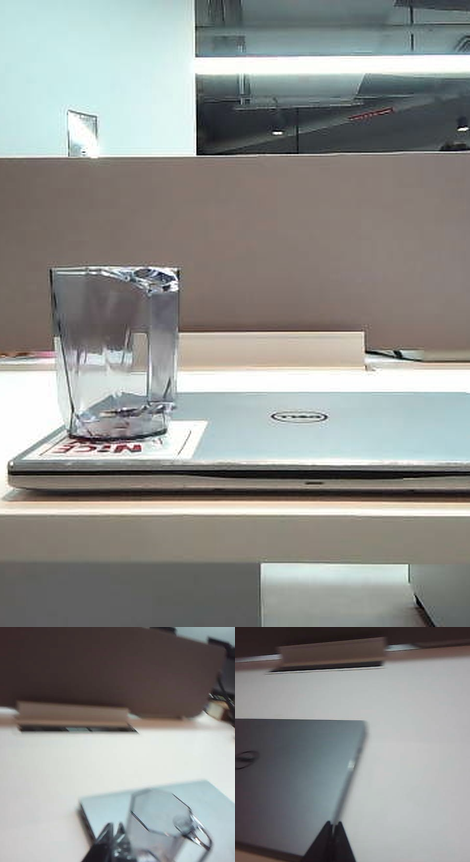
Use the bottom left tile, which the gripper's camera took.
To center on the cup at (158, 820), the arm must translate right.
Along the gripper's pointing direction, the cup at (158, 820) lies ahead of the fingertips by 5.3 inches.
